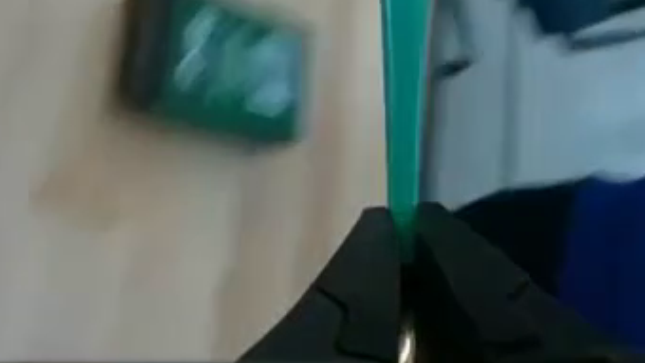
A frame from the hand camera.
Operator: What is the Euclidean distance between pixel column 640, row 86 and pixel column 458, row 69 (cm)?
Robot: 194.1 centimetres
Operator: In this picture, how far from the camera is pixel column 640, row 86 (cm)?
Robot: 341.3 centimetres
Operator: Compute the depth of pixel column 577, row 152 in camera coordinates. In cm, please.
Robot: 276.3 centimetres
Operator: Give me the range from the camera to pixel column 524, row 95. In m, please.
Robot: 2.406 metres
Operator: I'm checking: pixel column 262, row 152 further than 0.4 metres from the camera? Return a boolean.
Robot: false
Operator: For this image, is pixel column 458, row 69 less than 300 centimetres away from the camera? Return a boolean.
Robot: true
